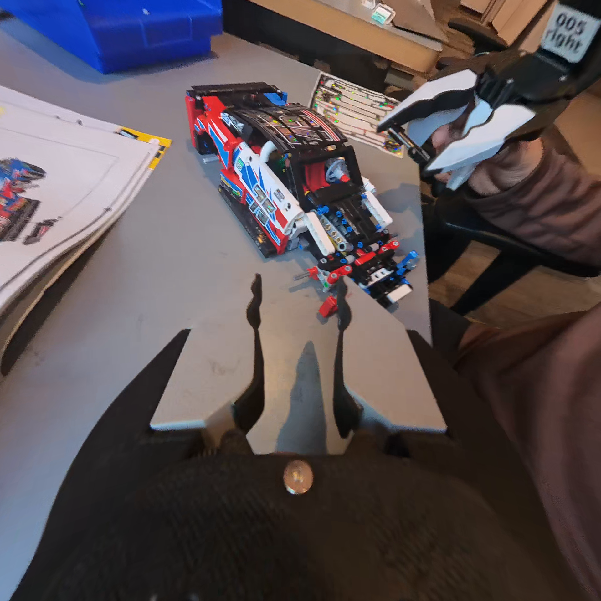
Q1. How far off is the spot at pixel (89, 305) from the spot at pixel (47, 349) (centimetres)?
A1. The estimated distance from the spot at pixel (89, 305) to the spot at pixel (47, 349) is 3.5 cm.

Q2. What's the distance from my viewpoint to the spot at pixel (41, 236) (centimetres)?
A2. From the viewpoint of this photo, the spot at pixel (41, 236) is 17.3 cm away.

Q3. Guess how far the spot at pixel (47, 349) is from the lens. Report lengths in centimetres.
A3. Measured from the camera, the spot at pixel (47, 349) is 15.8 cm away.

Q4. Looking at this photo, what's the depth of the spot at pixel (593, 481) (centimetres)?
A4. The image puts the spot at pixel (593, 481) at a depth of 16.7 cm.

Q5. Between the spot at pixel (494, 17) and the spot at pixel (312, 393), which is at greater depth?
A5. Of the spot at pixel (494, 17) and the spot at pixel (312, 393), the more distant from the viewpoint is the spot at pixel (494, 17).

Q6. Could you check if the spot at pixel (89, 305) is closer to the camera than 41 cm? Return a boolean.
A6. True

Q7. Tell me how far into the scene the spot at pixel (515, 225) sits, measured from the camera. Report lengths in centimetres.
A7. In camera coordinates, the spot at pixel (515, 225) has a depth of 32.3 cm.

